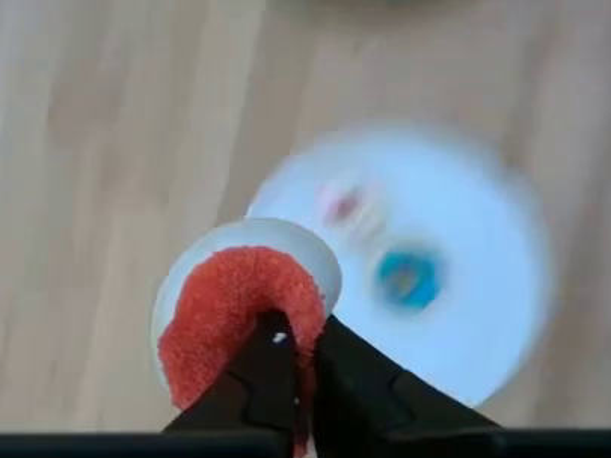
Does the tiny blue donut @ x=409, y=277 appear deeper in the image than the tiny red donut @ x=240, y=320? (yes/no) Yes.
Point x=405, y=305 is how far from the camera? No need to be exact. 344 mm.
Does the gap between the lens and point x=424, y=321 exceed 200 mm? (yes/no) Yes.
What's the camera's distance to point x=586, y=317? No need to be exact. 327 mm.
Depth of point x=181, y=183 from the viewer? No need to be exact. 394 mm.
the depth at point x=408, y=241? No need to be exact. 347 mm.
Give the depth of point x=284, y=133 relative to the camera. No need to be exact. 375 mm.
What is the direct line distance between point x=536, y=27 and the tiny red donut @ x=240, y=320? No need to be exact. 325 mm.
